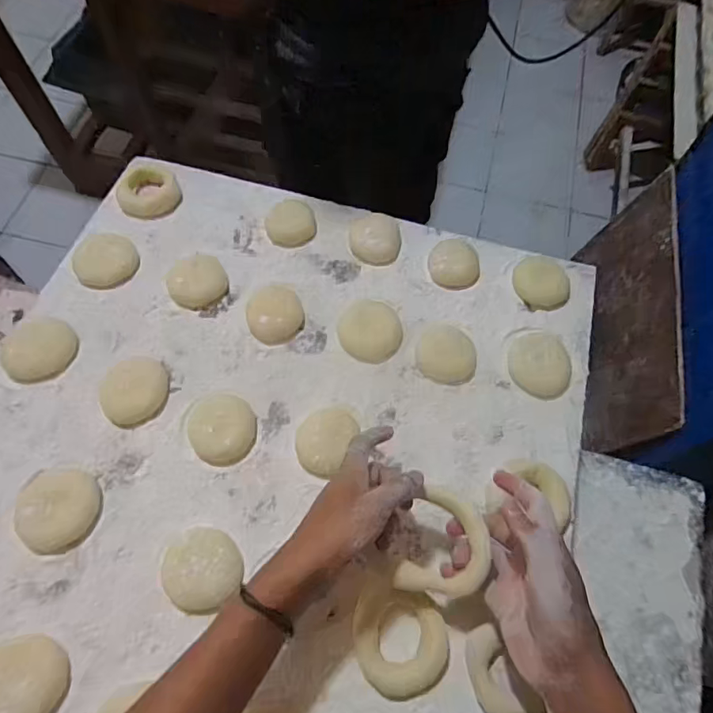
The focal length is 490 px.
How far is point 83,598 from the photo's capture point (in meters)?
0.403

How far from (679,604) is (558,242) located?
3.938 feet

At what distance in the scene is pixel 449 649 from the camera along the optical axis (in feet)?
1.289

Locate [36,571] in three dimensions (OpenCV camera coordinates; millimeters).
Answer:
(-265, 178, 410)

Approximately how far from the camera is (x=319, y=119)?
0.870 meters

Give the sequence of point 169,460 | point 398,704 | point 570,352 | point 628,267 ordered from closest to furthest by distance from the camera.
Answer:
point 398,704 → point 169,460 → point 570,352 → point 628,267

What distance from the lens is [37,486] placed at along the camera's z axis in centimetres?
43.6

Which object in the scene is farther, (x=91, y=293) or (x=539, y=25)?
(x=539, y=25)

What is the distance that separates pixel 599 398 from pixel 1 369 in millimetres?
946

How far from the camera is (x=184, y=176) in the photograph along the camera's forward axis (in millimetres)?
593

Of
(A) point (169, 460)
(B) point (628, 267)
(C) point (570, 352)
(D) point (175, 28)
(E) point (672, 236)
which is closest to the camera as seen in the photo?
(A) point (169, 460)

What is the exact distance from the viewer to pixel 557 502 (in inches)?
17.27

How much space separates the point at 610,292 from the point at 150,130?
1282mm

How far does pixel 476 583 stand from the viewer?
0.363 m

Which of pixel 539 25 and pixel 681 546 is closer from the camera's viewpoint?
pixel 681 546

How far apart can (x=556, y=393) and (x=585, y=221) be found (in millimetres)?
1251

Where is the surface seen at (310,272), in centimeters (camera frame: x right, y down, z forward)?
(-5.1, -9.3, 55.1)

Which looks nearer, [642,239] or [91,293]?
[91,293]

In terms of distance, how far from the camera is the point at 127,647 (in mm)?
388

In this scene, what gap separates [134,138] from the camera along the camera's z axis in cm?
144.1

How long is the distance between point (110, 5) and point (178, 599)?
4.603 feet

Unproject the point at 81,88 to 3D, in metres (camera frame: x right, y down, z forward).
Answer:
(-0.758, -0.739, 1.374)

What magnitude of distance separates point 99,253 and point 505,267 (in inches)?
17.79
